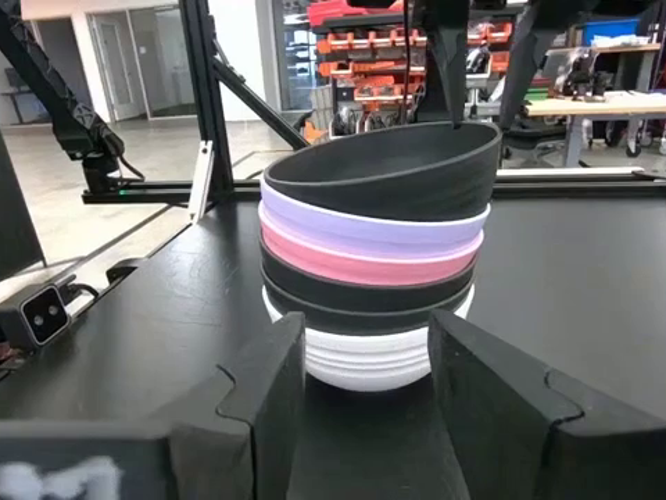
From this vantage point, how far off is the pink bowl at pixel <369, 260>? 0.242m.
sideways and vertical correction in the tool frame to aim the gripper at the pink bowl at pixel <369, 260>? Right by 0.015m / down by 0.033m.
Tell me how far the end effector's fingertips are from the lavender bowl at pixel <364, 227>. 0.129m.
